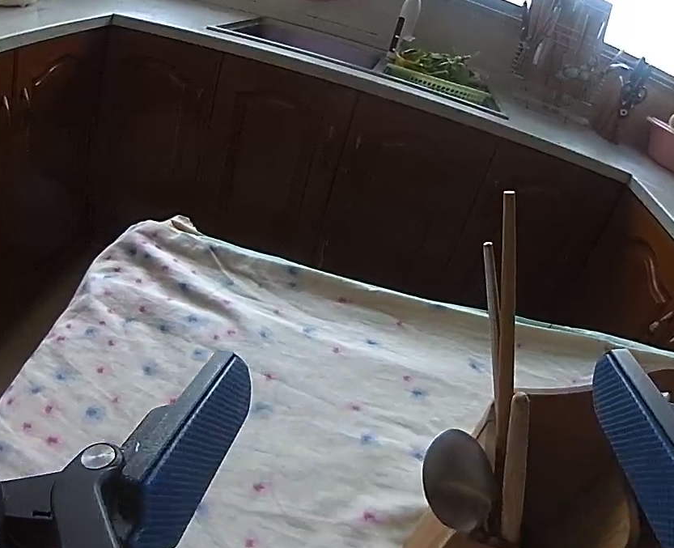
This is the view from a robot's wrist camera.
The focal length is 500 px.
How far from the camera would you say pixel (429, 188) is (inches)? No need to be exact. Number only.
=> 48
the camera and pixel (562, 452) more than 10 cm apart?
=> Yep
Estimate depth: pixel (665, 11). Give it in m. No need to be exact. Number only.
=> 1.42
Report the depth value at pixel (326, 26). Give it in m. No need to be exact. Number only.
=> 1.52
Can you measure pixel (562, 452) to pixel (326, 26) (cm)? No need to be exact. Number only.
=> 160
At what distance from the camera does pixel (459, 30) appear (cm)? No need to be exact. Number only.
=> 145
